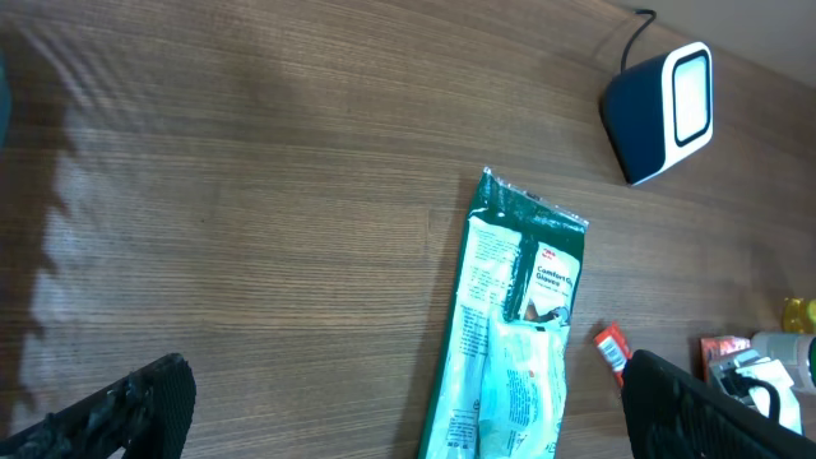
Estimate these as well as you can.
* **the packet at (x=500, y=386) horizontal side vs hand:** right
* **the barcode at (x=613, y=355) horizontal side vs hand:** right
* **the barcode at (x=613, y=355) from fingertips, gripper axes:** right by 202 mm / down by 218 mm / forward by 242 mm
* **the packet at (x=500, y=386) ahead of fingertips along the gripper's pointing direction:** 161 mm
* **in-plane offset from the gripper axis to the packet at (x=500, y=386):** right by 69 mm / down by 174 mm
